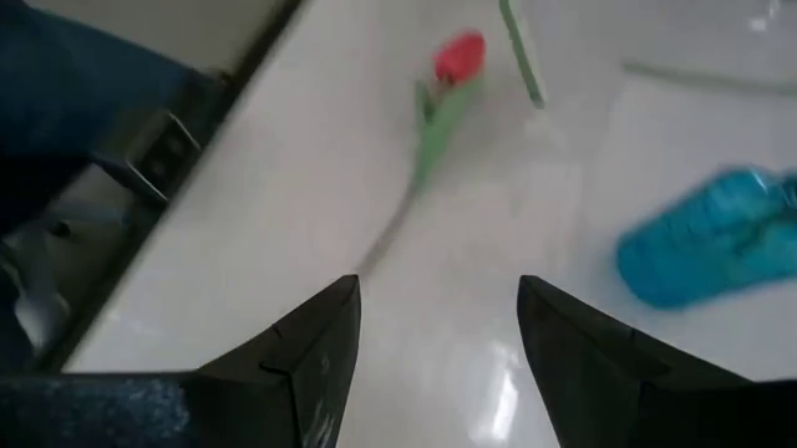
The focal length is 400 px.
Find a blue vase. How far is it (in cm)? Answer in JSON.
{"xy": [715, 248], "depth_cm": 20.8}
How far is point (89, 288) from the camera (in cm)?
24.2
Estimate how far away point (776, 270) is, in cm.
19.3
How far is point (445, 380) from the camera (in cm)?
24.4
